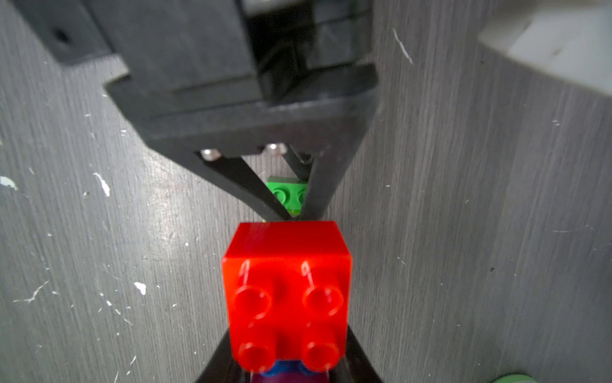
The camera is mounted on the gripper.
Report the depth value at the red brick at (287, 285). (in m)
Estimated at 0.057 m.

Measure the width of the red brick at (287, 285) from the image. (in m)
Somewhere near 0.033 m.

